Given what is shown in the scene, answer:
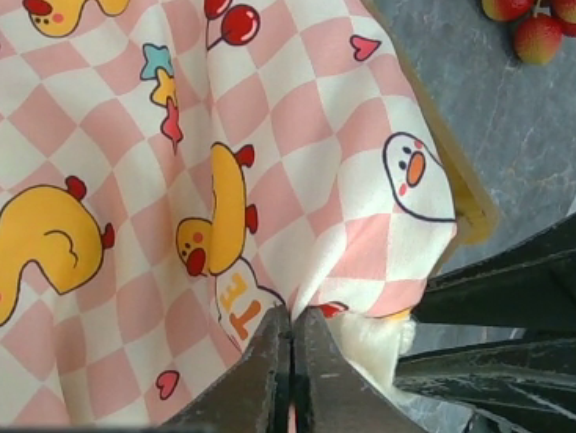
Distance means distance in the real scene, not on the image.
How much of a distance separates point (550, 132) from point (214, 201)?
0.42 meters

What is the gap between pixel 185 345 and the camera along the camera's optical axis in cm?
19.9

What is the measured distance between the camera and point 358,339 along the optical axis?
0.15 m

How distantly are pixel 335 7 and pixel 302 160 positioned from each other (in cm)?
5.2

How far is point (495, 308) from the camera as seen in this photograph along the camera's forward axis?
199 mm

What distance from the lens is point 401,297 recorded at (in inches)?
6.19

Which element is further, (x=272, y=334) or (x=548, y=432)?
(x=548, y=432)

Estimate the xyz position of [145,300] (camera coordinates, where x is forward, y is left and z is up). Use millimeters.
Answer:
(200, 46, -27)

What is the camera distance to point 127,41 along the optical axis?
0.693ft

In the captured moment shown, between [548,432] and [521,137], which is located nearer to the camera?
[548,432]

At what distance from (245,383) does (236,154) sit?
0.329 feet

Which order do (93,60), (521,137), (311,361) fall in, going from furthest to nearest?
1. (521,137)
2. (93,60)
3. (311,361)

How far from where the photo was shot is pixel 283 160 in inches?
6.74

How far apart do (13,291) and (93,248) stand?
28mm

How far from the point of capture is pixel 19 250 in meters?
0.18

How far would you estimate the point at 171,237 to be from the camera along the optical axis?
8.19 inches

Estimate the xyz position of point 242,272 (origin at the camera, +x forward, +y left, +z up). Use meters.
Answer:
(0.169, 0.012, -0.015)

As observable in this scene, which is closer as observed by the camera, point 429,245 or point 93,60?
point 429,245

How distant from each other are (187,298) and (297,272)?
62 millimetres

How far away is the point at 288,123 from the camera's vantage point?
17.5 centimetres

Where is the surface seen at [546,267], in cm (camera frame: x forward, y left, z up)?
(17.9, -7.6, -1.5)

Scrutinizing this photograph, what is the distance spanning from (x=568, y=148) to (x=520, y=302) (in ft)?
1.28

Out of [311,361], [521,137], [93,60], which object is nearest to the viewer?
[311,361]
